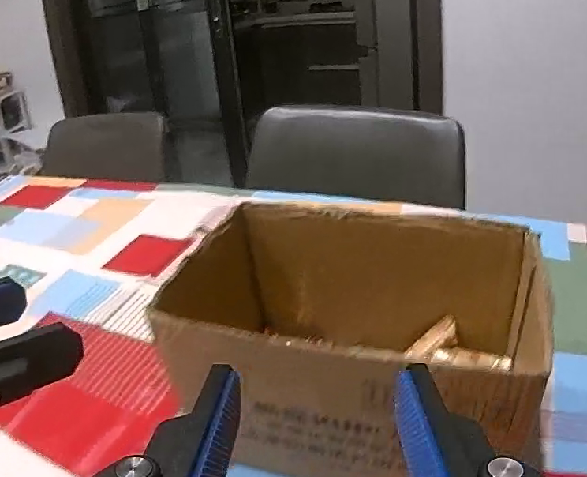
In this image, the depth of the open cardboard box located at (359,334) is roughly 42.0 cm.
Point (27,417) has a depth from the camera of 40.5 cm.
For point (204,230) versus point (441,294), closer to the camera is point (441,294).
The depth of point (289,5) is 365.0 cm.
In this photo, of point (531,182) and point (84,8), the one closer to the camera is point (531,182).
The actual distance between point (531,182) and point (27,417) is close to 139.3 cm.
